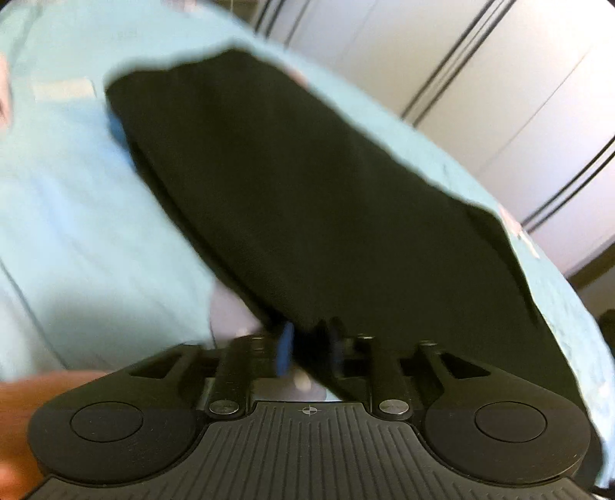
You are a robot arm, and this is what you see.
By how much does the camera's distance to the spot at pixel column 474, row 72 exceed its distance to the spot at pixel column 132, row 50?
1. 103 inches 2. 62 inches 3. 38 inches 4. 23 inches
4
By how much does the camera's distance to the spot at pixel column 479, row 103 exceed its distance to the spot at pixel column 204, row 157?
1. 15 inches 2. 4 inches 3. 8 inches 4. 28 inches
4
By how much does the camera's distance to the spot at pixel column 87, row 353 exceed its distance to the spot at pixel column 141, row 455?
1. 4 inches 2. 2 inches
2
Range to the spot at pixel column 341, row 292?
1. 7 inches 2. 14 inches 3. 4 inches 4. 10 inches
1
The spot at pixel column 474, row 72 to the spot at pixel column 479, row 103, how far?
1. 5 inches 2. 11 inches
1
